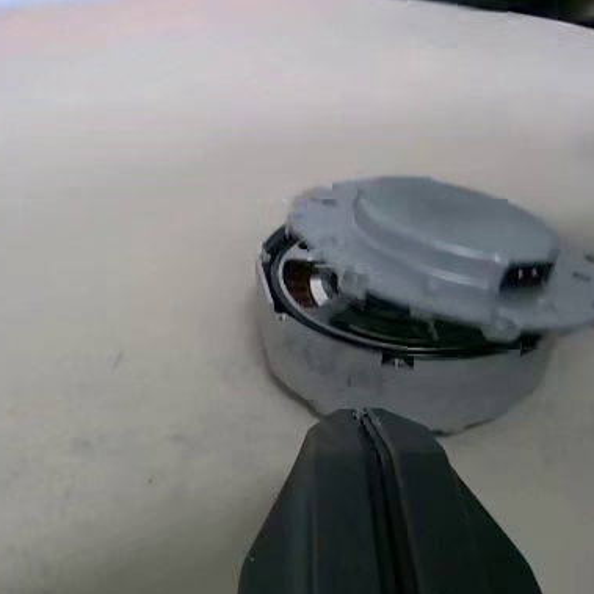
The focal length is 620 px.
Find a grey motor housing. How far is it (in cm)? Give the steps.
Position in the image: (420, 297)
Opposite edges: (258, 277), (582, 328)
Span in the image = √((582 - 258)² + (328 - 277)²) = 328 px
Physical span ≈ 8.5 cm
Distance from the camera = focal length × physical span / span in the image = 620 × 8.5 / 328 = 16.1 cm
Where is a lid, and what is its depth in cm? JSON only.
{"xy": [444, 249], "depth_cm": 15.1}
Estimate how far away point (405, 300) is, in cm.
15.0
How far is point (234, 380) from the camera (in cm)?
18.2
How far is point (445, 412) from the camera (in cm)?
15.8
